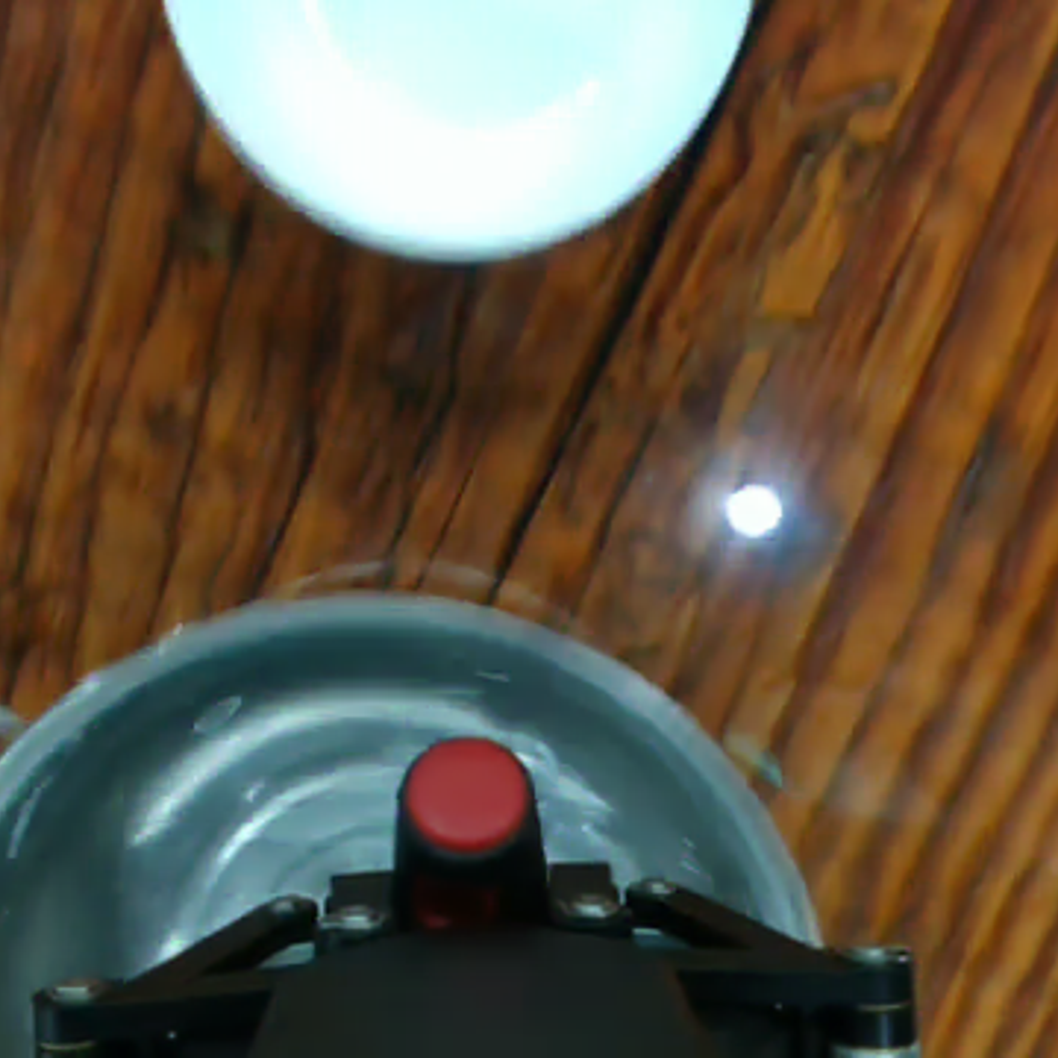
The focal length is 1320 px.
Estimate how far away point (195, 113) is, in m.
0.42
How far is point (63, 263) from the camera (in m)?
0.43
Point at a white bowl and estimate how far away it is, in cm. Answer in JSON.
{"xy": [459, 121], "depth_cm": 41.0}
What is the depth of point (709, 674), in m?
0.46
